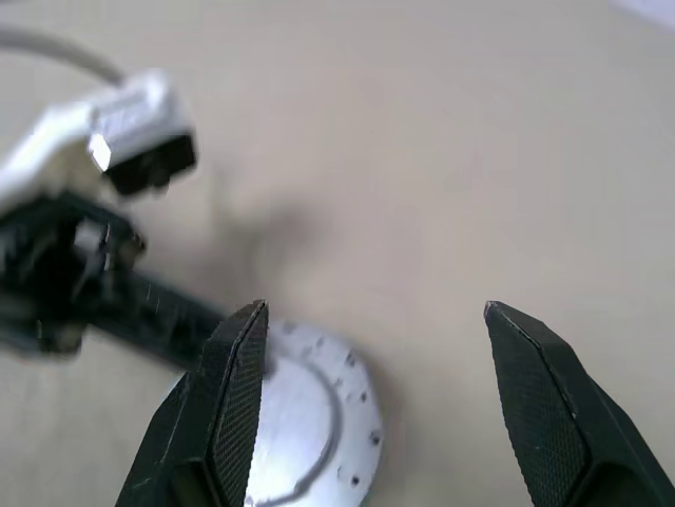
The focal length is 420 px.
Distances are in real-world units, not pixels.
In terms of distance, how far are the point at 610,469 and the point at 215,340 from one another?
0.068m

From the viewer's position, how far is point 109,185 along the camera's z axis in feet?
0.523

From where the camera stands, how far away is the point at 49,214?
0.142m

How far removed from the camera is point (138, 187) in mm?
167

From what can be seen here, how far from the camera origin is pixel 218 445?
0.063 m

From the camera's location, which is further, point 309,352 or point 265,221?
point 265,221

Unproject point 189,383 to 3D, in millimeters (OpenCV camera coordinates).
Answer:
(-24, 23, 71)

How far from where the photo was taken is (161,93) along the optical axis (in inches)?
6.46

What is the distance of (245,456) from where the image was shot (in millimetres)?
75

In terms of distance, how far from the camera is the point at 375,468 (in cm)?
16.2

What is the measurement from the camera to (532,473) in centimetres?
7.6

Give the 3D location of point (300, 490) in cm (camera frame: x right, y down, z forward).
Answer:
(-1.2, 9.4, 16.0)

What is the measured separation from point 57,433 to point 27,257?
0.101 m

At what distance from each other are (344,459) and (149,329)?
9.1 cm

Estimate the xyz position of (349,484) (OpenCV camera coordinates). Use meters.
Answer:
(0.008, 0.092, 0.161)

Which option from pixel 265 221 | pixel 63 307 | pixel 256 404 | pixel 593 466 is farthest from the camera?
pixel 265 221

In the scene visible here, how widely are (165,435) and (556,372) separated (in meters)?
0.066

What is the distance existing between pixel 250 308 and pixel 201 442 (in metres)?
0.040

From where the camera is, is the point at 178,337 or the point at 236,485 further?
the point at 178,337

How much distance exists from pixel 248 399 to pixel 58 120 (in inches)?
5.38

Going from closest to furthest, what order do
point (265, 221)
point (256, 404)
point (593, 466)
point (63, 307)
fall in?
point (593, 466) → point (256, 404) → point (63, 307) → point (265, 221)

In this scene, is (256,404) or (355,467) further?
(355,467)

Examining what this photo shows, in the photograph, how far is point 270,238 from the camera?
0.253m
